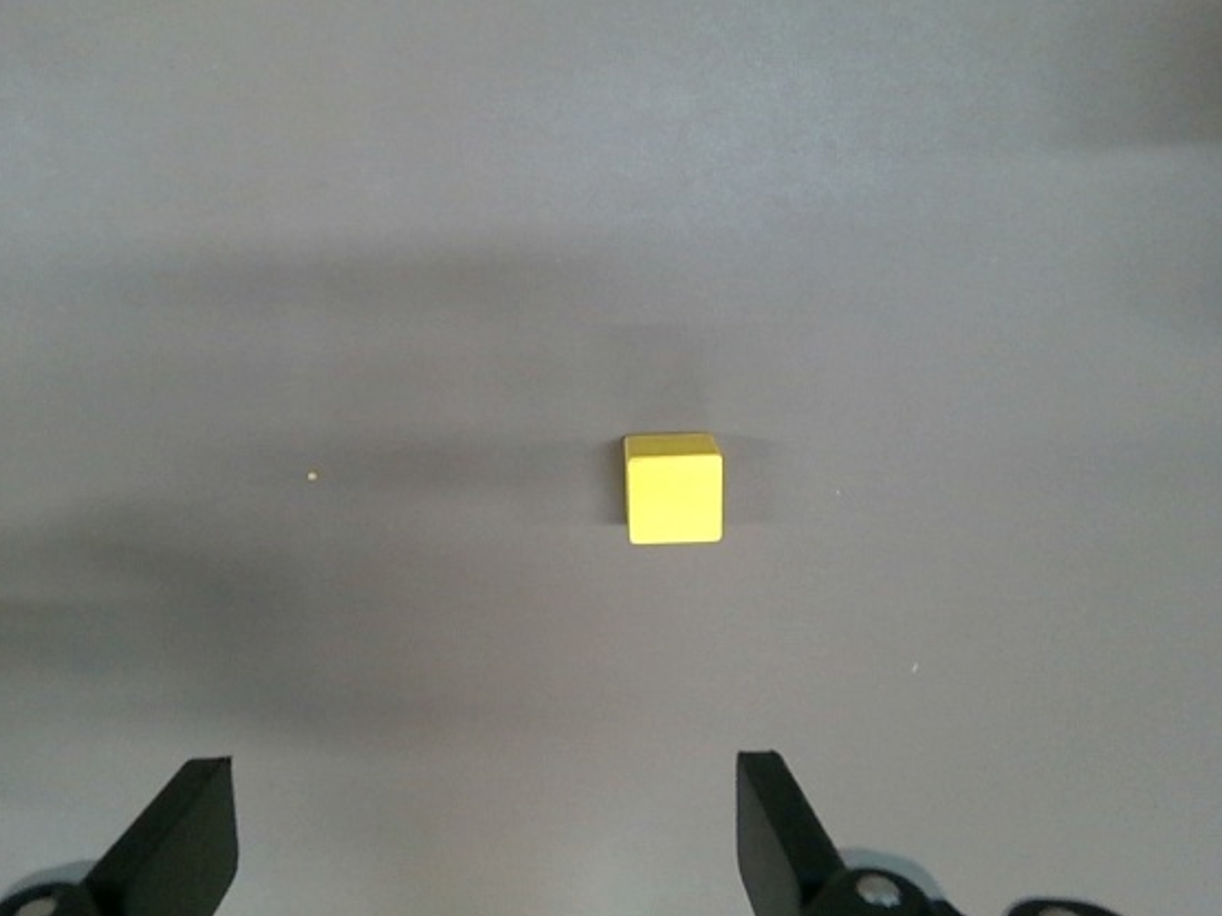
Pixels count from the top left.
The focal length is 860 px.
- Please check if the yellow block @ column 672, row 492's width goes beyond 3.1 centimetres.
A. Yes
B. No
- A
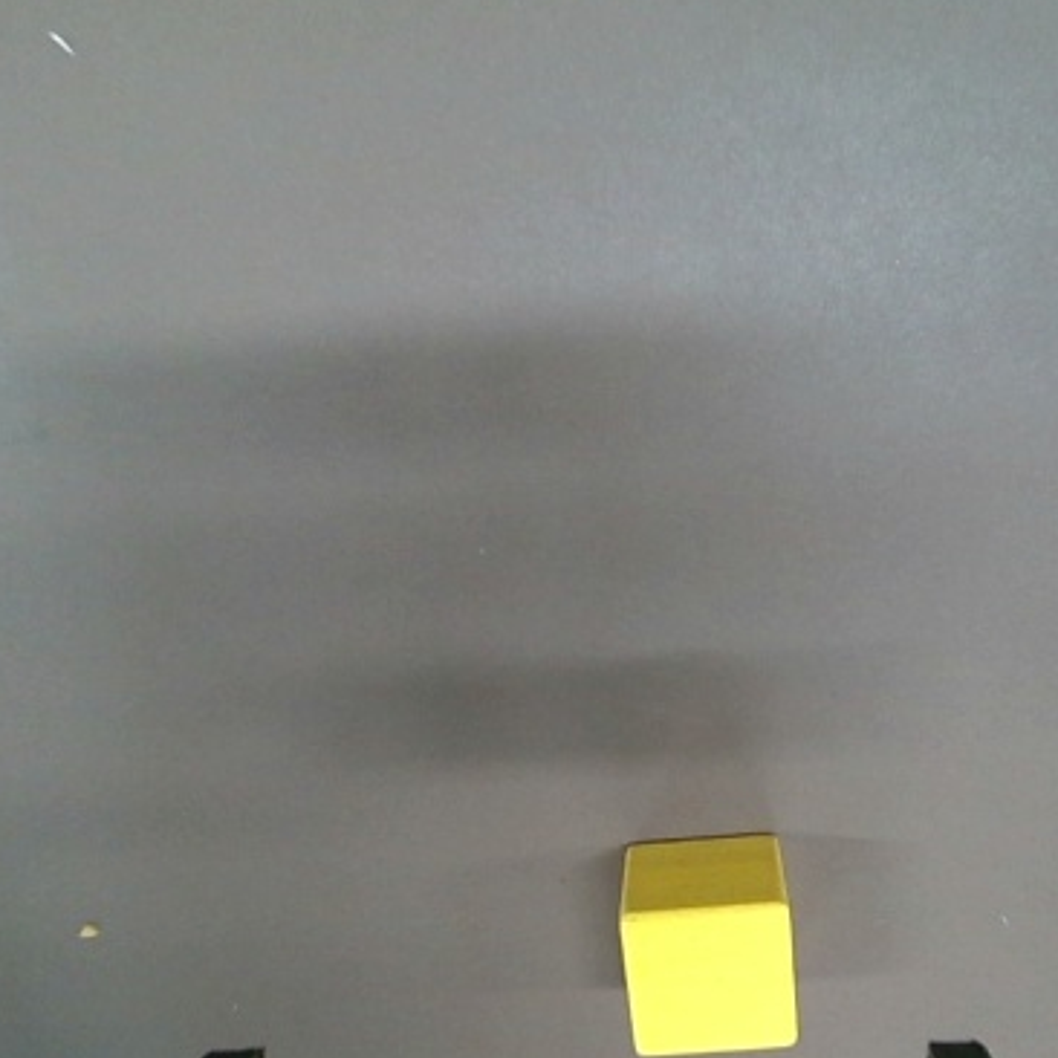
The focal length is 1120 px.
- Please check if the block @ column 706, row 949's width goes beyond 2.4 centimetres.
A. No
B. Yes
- B
